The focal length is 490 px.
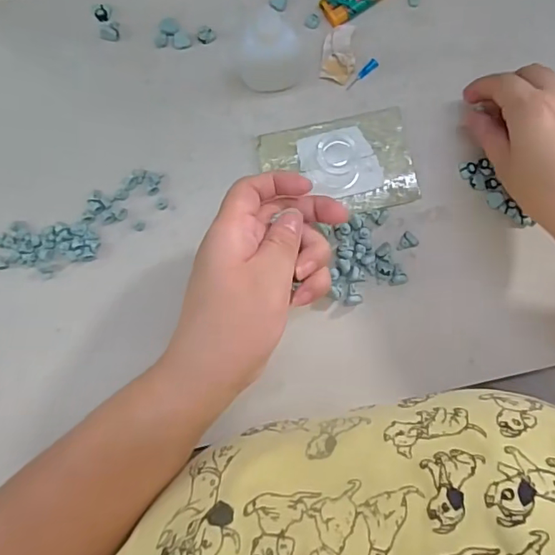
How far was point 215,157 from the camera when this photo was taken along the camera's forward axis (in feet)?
1.16

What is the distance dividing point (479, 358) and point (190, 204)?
0.23 m

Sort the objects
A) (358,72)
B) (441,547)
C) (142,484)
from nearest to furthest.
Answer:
1. (441,547)
2. (142,484)
3. (358,72)

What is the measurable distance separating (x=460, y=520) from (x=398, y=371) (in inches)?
4.65

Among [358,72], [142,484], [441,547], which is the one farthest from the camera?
[358,72]

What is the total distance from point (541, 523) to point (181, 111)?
1.039ft

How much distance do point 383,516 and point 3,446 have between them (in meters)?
0.25

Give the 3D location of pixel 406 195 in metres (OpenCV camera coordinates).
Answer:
(0.092, -0.059, 0.337)

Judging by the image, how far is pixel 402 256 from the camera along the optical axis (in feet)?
1.12

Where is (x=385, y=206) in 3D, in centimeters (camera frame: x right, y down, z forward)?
(7.7, -5.1, 33.9)

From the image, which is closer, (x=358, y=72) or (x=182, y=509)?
(x=182, y=509)

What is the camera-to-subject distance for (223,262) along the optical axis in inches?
10.05

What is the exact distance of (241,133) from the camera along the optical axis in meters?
0.35

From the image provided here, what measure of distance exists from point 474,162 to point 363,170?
82 millimetres

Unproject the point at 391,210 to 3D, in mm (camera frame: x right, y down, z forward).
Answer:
(82, -48, 340)

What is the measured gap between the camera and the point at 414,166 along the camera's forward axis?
0.34 meters

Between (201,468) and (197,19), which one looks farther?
(197,19)

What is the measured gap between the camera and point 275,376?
13.68 inches

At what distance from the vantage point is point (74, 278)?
0.35m

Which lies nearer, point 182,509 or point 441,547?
point 441,547

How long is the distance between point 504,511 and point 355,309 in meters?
0.15

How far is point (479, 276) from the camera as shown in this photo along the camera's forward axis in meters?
0.34

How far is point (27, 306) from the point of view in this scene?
35.3cm
